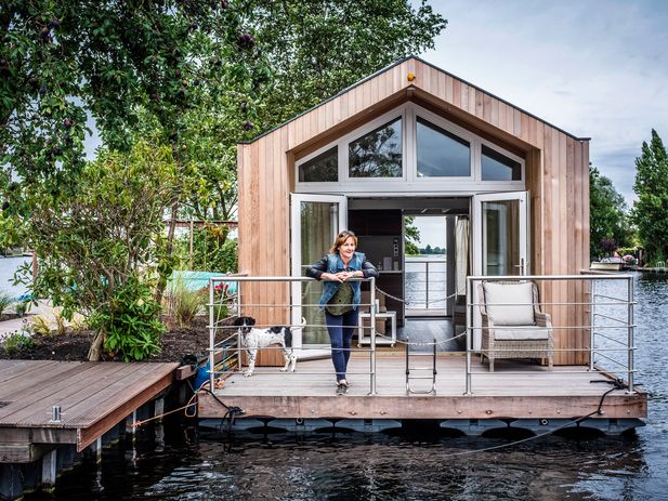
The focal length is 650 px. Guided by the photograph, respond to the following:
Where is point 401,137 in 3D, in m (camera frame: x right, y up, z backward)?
(0.87, 1.46, -8.36)

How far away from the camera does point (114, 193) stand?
7.26 metres

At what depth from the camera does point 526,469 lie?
18.2 feet

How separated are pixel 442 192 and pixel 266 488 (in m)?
4.47

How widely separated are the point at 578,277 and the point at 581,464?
5.56ft

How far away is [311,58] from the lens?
2140 cm

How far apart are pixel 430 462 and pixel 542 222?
3.25 meters

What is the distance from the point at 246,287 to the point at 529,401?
336cm

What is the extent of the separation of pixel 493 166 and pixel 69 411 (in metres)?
5.77

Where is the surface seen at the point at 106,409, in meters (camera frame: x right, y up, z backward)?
(-1.78, -1.24, -5.07)

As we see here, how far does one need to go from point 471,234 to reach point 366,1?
51.3 ft

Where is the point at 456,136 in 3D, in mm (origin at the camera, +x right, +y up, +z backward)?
(1576, 1464, -8311)

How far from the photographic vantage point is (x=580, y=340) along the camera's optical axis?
24.8ft

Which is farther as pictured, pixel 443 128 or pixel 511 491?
pixel 443 128

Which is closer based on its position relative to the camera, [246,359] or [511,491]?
[511,491]

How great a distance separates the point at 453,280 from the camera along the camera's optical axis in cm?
1307

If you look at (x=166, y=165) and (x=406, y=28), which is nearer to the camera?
(x=166, y=165)

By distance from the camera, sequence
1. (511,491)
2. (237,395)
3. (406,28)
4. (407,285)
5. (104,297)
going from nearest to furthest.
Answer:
(511,491), (237,395), (104,297), (406,28), (407,285)

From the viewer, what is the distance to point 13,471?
488 cm

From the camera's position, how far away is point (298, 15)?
2120cm

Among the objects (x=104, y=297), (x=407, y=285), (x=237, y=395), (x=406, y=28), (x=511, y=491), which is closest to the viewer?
(x=511, y=491)

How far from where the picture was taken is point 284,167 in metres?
7.67

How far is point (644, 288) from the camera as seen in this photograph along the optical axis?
29502 mm
